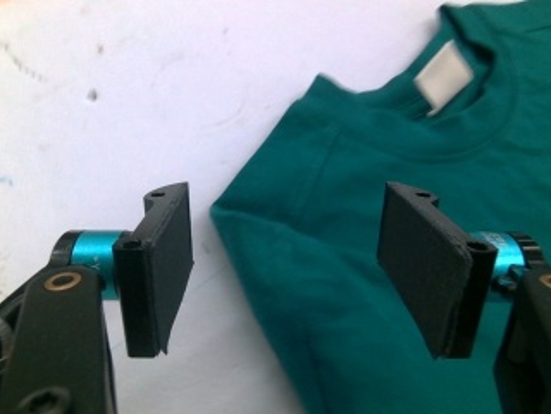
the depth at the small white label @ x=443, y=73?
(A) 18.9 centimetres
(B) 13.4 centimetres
A
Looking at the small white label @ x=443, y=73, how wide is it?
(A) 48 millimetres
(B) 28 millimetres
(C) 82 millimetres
B
